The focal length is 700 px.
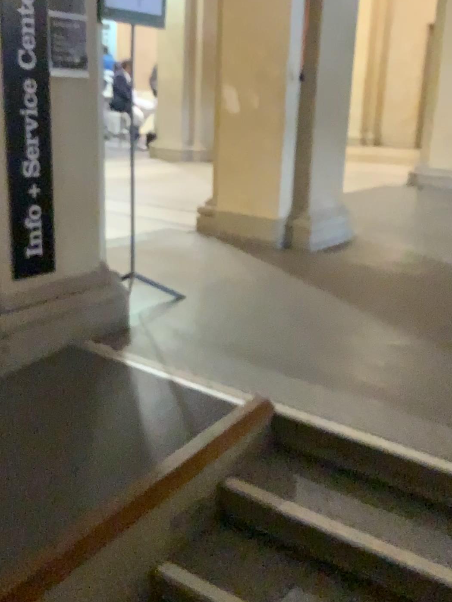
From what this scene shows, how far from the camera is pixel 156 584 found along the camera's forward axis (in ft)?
7.00

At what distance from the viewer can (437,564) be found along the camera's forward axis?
198cm

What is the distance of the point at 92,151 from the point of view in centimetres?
310

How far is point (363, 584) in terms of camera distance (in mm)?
2097

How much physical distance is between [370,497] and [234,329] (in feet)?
4.09

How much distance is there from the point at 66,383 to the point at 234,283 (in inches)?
61.6

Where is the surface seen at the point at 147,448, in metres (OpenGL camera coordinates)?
(-0.26, -0.49, -2.37)

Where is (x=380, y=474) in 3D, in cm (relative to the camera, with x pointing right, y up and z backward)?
(51, -58, -235)

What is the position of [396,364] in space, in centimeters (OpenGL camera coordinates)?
(74, -28, -305)

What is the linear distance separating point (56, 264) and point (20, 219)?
0.29 metres

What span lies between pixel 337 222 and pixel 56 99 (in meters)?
2.50

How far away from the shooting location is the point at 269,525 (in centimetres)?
227

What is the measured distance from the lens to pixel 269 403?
2584 mm

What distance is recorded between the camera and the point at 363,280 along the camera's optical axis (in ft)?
14.2

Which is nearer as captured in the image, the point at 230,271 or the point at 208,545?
the point at 208,545

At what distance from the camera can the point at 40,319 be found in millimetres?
2957

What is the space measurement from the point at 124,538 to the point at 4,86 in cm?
173

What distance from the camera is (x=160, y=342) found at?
3177mm

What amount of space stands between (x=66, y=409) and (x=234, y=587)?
916 millimetres
